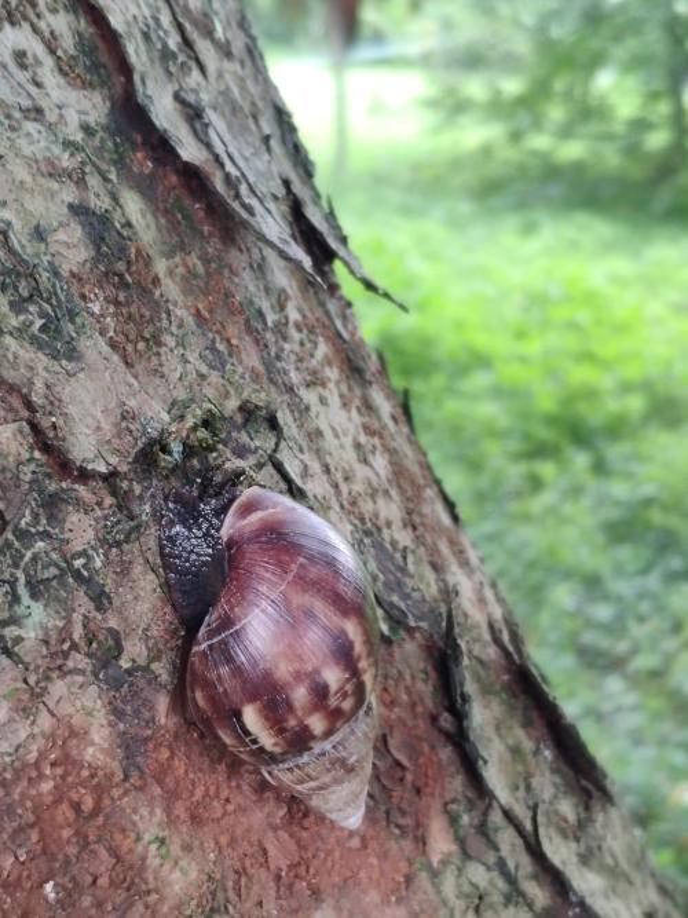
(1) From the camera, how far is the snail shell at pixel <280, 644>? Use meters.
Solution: 0.309 m.
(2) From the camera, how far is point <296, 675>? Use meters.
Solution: 0.308 m.
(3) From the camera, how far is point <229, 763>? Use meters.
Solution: 0.313 m.
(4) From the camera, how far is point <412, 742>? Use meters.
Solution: 0.343 m.
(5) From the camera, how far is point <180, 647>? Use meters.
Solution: 0.308 m.
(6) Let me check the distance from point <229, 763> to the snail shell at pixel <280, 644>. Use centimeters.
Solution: 2.8 cm.
